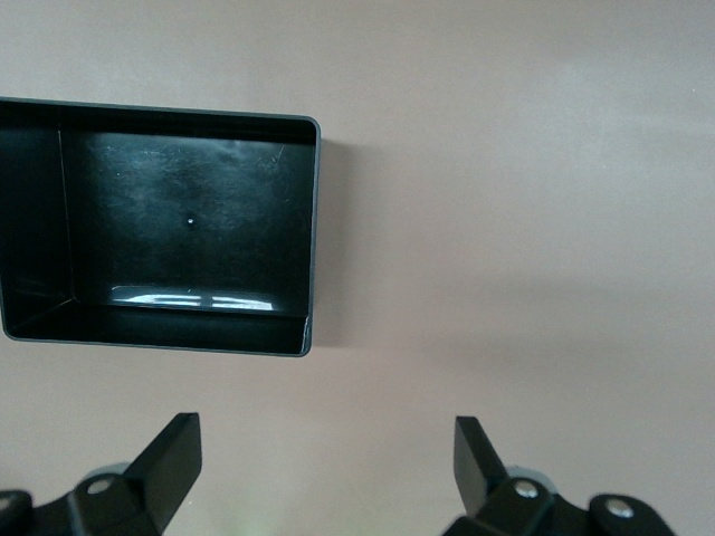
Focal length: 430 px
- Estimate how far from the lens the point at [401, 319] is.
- 54.7 centimetres
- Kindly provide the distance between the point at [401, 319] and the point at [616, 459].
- 36.2 centimetres
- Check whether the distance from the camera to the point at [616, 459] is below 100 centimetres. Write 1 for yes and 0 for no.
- 1
